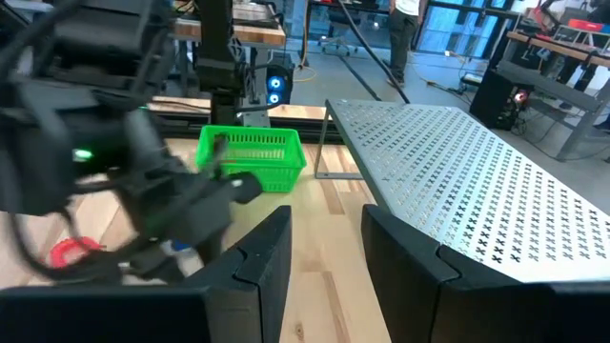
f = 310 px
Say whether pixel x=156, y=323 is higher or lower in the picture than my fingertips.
Lower.
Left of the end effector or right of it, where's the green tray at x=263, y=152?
Left.
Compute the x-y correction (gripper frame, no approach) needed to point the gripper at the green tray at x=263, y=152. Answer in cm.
8.0 cm to the left / 10.2 cm down.
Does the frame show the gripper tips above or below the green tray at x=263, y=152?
Below.
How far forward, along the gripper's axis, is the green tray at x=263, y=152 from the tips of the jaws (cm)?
About 41.3 cm.
